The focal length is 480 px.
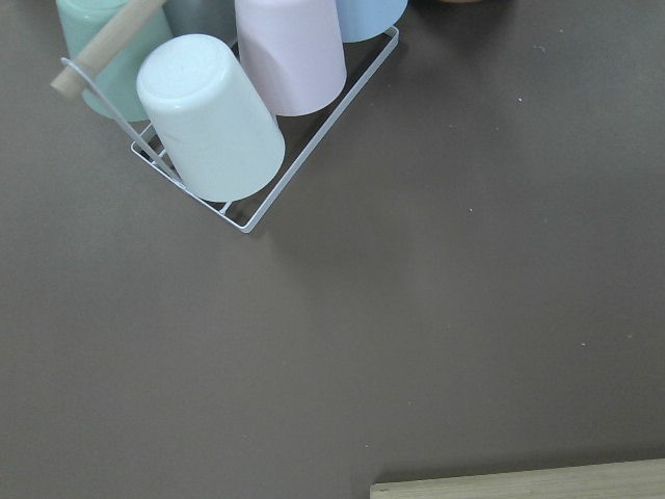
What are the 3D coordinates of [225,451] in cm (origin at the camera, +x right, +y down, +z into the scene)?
(-8.1, 15.1, 36.6)

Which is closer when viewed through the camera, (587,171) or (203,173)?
(203,173)

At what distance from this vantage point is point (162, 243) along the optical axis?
40.9 centimetres

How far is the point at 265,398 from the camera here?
373 millimetres

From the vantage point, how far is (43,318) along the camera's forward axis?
0.400 meters

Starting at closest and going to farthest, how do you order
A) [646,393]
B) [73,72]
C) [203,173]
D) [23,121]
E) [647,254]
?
[73,72]
[203,173]
[646,393]
[647,254]
[23,121]

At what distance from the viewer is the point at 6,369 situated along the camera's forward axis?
1.287 ft

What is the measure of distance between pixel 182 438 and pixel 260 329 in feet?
0.330

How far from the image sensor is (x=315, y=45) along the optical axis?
0.985 feet

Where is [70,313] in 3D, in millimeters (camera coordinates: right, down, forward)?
(-218, 51, 400)

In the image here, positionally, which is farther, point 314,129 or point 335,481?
point 314,129

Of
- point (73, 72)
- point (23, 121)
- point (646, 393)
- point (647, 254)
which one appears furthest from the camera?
point (23, 121)

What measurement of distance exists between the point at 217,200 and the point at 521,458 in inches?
11.18

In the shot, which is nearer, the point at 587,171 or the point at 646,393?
the point at 646,393

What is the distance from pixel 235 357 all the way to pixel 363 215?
154 mm

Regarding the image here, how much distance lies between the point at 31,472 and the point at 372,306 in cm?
29.4

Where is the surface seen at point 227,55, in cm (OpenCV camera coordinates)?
(-5.8, -10.8, 26.4)

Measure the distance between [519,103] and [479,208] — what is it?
0.336ft

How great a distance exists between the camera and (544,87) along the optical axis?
0.419 m

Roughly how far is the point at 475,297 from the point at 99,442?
31.4cm

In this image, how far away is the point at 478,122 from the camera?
415 millimetres

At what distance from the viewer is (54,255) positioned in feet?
1.355

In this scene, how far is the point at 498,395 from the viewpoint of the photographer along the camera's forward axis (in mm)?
362
